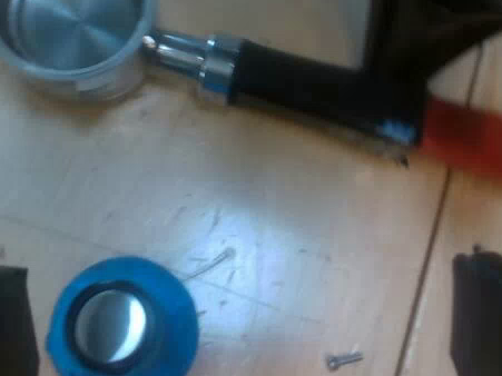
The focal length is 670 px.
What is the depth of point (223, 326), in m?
0.244
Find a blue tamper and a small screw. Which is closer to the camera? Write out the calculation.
Blue tamper: pixel (122, 329), depth: about 21.3 cm
Small screw: pixel (343, 360), depth: about 24.5 cm
Comparison: 21.3 < 24.5
Closer: blue tamper
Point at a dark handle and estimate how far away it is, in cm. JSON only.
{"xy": [303, 81], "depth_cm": 24.6}
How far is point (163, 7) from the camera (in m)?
0.274
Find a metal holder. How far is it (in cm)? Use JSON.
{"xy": [69, 5], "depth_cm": 24.6}
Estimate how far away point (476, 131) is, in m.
0.249
